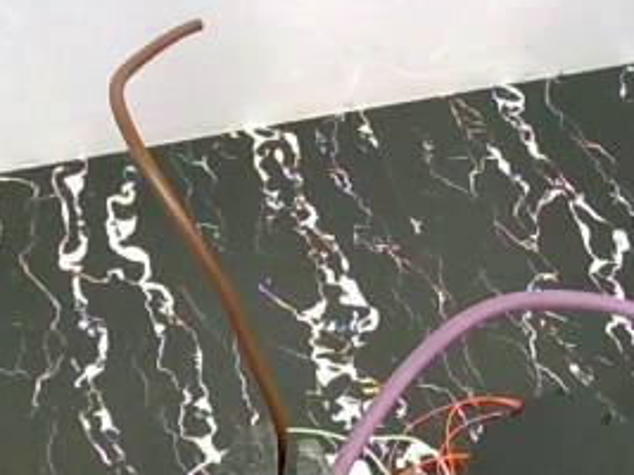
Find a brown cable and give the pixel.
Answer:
(198, 245)

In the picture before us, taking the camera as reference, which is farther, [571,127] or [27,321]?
[571,127]

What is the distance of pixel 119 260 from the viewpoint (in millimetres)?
687

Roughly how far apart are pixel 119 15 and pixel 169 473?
1.042 feet

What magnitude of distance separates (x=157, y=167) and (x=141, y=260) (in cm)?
9.4

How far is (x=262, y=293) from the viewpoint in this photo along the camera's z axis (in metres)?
0.675

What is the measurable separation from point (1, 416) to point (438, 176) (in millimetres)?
383

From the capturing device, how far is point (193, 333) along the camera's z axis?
64.9 cm

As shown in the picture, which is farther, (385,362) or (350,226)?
(350,226)

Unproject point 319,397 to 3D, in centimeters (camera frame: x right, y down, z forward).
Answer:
(0.1, 10.9, 62.2)

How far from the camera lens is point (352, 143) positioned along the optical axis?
777 millimetres

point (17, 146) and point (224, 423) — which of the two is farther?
point (17, 146)

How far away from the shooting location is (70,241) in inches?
27.38

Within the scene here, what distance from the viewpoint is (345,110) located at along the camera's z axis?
2.630 ft

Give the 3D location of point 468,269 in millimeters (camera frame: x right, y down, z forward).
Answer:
(114, 25, 701)

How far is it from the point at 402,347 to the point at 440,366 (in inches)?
1.18

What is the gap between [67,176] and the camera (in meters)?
0.735

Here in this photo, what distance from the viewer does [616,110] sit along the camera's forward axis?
32.39 inches
